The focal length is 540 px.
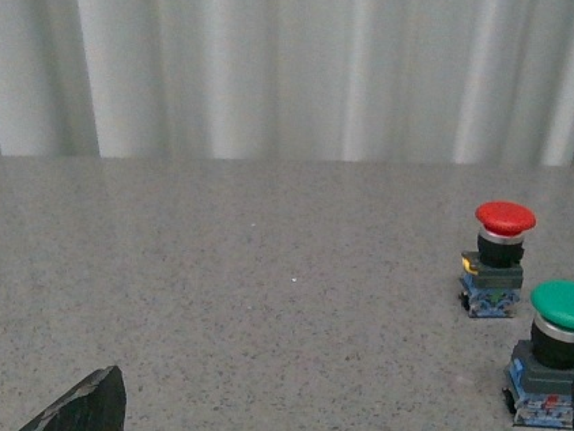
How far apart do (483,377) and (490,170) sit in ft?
1.31

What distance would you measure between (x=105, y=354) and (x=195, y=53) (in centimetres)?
42.3

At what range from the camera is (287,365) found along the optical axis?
0.33m

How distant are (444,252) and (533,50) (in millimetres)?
326

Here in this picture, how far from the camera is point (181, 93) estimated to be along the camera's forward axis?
2.255 ft

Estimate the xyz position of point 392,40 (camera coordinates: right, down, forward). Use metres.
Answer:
(0.121, -0.200, 0.642)

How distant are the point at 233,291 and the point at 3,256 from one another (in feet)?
0.68

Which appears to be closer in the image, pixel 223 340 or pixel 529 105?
pixel 223 340

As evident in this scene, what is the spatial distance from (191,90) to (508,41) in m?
0.37

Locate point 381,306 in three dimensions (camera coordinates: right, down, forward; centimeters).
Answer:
(6.9, 6.7, 39.1)

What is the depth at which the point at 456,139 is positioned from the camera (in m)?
0.68

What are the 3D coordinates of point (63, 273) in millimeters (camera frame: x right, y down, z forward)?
(-180, 47, 434)

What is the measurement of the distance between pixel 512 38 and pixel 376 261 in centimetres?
35.1

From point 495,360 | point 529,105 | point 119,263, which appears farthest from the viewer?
point 529,105

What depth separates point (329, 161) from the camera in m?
0.70

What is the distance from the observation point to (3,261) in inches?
17.83

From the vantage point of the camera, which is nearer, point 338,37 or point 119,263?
point 119,263

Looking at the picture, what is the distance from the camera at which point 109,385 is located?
0.09 m

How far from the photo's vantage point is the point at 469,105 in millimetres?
659

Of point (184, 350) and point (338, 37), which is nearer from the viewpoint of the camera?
point (184, 350)

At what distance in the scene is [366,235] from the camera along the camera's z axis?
49.7 cm

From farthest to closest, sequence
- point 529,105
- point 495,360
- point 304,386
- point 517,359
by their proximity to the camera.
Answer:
point 529,105 → point 495,360 → point 304,386 → point 517,359

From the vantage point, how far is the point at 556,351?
263mm
